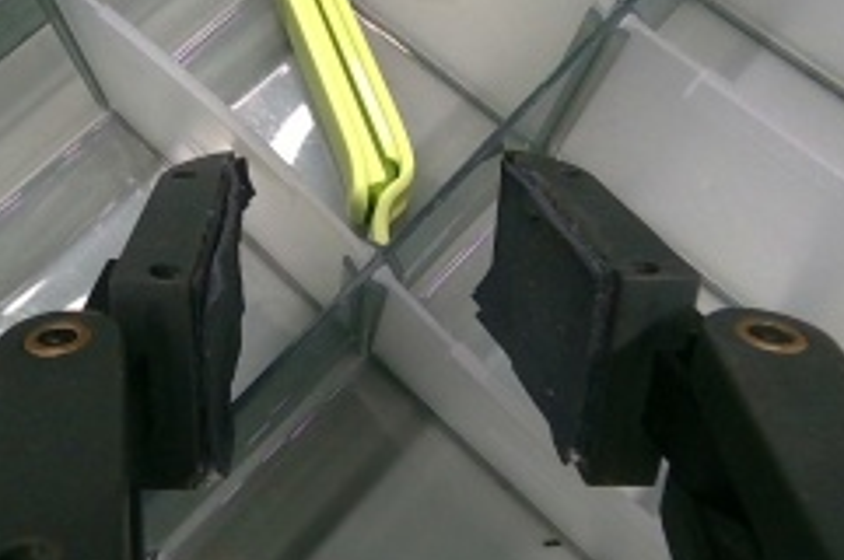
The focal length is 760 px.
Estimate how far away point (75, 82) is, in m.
0.145
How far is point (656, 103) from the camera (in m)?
0.106
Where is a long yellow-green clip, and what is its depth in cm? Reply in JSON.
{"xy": [348, 89], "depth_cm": 12.8}
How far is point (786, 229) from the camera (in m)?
0.105
